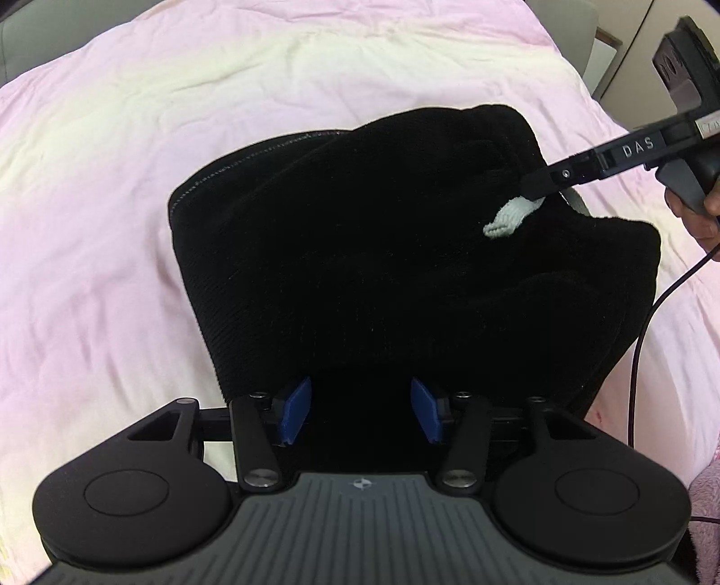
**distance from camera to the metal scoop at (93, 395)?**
not in frame

**Point to a pink bedspread.**
(111, 224)

